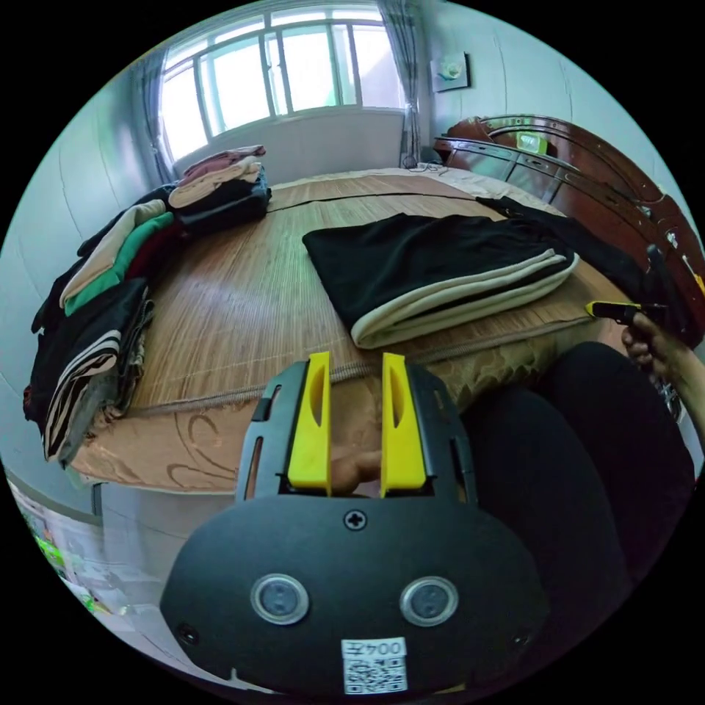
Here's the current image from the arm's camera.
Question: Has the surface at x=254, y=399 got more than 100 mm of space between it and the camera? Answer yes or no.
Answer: Yes

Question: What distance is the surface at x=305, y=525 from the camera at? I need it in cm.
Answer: Its depth is about 4.4 cm.

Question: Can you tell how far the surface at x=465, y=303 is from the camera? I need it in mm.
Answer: 258 mm or so.

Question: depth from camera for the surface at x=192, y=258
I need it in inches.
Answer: About 21.9 in from the camera.

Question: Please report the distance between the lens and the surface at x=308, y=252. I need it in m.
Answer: It's roughly 0.410 m from the lens.

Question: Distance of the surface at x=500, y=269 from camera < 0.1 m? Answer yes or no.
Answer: No

